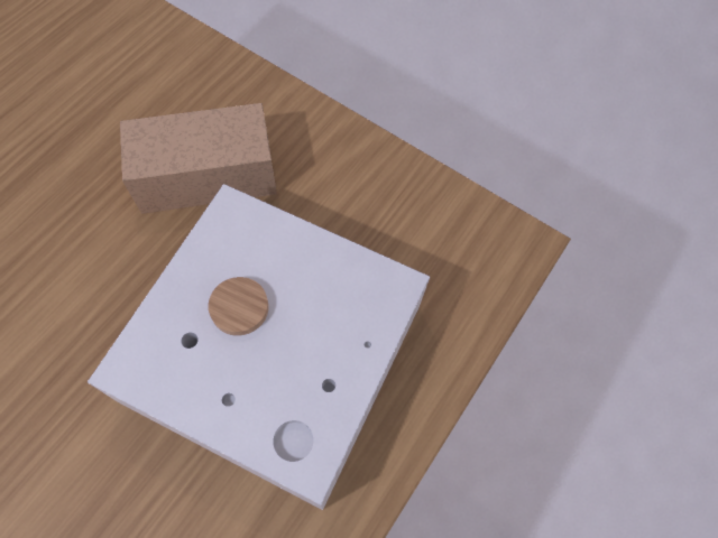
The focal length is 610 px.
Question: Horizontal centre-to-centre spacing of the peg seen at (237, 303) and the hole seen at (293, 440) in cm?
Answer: 11 cm

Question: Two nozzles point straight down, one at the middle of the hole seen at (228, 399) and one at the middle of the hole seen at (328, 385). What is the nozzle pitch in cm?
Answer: 7 cm

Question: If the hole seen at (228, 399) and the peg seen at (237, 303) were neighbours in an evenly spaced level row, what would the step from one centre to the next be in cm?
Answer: 7 cm

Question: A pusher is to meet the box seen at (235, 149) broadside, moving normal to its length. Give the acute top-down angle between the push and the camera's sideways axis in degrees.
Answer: 74°

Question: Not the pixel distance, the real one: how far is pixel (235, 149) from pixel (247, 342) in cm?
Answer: 19 cm

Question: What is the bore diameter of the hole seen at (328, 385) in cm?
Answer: 1 cm

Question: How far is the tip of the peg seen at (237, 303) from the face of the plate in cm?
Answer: 1 cm

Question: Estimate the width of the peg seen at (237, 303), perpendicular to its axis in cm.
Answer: 5 cm

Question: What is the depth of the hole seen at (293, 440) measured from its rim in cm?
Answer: 1 cm

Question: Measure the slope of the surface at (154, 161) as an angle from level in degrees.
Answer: 0°

